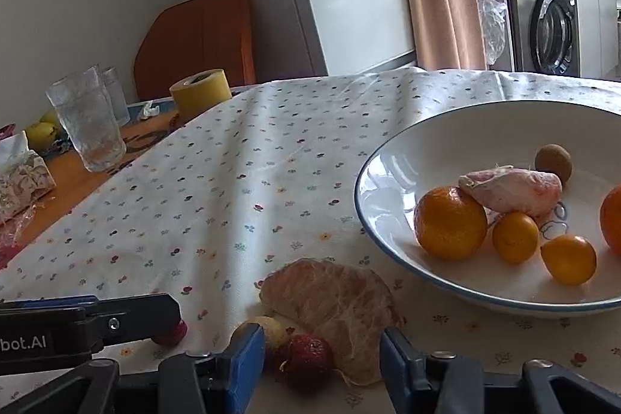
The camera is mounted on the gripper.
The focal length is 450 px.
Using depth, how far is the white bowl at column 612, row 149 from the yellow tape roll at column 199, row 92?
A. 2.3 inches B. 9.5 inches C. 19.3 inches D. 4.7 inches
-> C
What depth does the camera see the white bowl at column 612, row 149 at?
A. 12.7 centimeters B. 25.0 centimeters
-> B
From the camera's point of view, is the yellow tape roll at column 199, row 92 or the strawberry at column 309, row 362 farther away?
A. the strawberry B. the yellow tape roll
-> B
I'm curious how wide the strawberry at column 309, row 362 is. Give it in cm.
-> 2.0 centimeters
